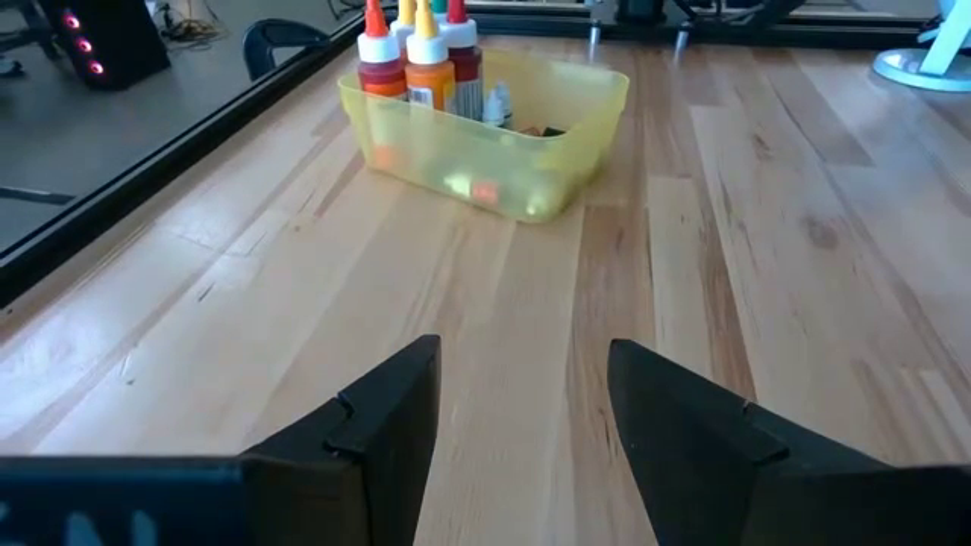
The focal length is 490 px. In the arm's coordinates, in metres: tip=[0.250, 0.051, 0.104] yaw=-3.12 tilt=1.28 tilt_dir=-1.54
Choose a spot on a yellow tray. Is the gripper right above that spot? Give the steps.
Yellow tray: pixel (518, 173)
Spot straight below the gripper: below the image
Error right in the image ≈ 0.007 m
Error up in the image ≈ 0.214 m
Image right, in the arm's axes = (cos(yaw), sin(yaw)) = (cos(-3.12), sin(-3.12)) = (-1.000, -0.022)
Image up, in the arm's axes = (-sin(yaw), cos(yaw)) = (0.022, -1.000)
Move = error right * image right + error up * image up = 0.007 * (-1.000, -0.022) + 0.214 * (0.022, -1.000) = (-0.002, -0.214) m
Goal = tip + move = (0.250, 0.051) + (-0.002, -0.214) = (0.248, -0.163) m
Distance to move = sqrt((-0.002)^2 + (-0.214)^2) = 0.214 m
Lined up (within 0.02 m)? 0.214 >= 0.02, so no
